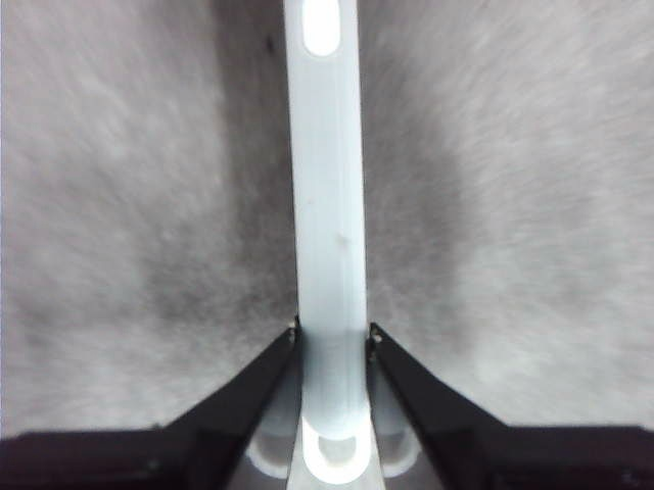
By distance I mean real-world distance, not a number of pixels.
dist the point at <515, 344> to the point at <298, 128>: 96 millimetres
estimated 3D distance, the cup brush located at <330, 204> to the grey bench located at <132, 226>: 67 millimetres
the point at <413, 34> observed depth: 143 millimetres
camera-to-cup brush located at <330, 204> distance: 113 millimetres
